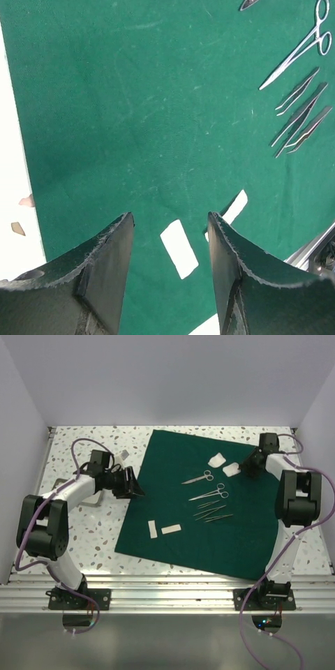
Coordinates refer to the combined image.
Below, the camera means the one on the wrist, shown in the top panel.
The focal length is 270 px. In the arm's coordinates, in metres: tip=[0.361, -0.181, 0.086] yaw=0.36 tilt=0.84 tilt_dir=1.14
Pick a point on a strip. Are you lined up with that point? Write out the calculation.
Strip: at (178, 247)
Going straight down, the gripper lands at: (112, 180)
Error right in the image ≈ 0.063 m
Error up in the image ≈ -0.082 m
Image right, in the arm's axes = (cos(yaw), sin(yaw)) = (cos(0.36), sin(0.36)) = (0.936, 0.352)
Image up, in the arm's axes = (-sin(yaw), cos(yaw)) = (-0.352, 0.936)
Move = error right · image right + error up · image up = 0.063 · (0.936, 0.352) + (-0.082) · (-0.352, 0.936) = (0.088, -0.055) m
Goal = tip + move = (0.361, -0.181) + (0.088, -0.055) = (0.449, -0.236) m
Distance to move = √(0.088² + (-0.055)²) = 0.104 m
Lined up (within 0.02 m)? 0.104 ≥ 0.02, so no
